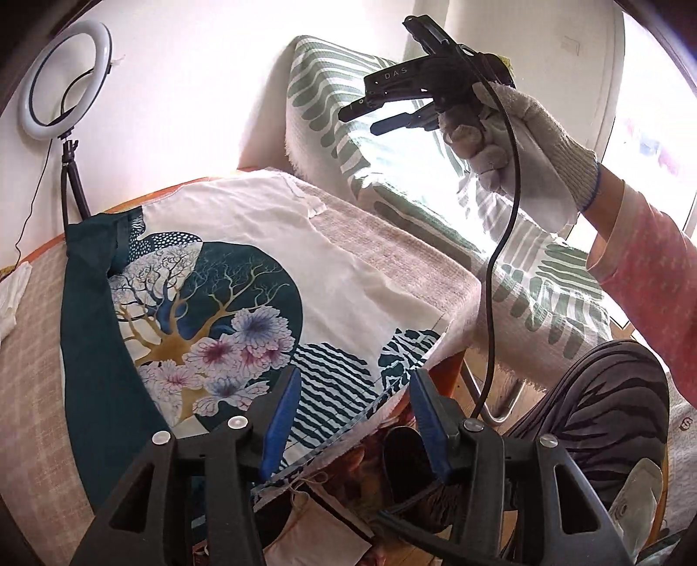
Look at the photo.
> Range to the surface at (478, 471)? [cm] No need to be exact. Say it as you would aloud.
Five centimetres
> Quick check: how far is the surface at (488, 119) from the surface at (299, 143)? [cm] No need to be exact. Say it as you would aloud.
Fifty-three centimetres
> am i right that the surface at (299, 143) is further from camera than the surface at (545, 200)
Yes
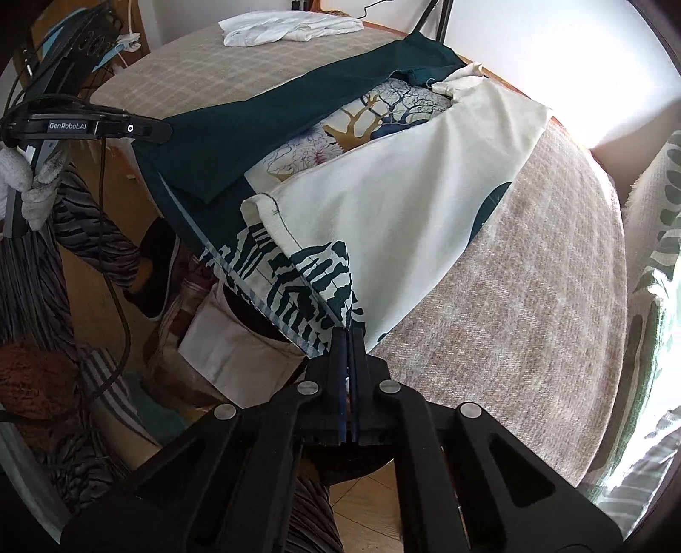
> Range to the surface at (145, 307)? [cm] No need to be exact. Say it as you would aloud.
Forty-six centimetres
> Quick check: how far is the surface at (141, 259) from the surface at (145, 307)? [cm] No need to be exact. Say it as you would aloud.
Eleven centimetres
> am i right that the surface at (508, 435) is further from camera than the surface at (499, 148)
No
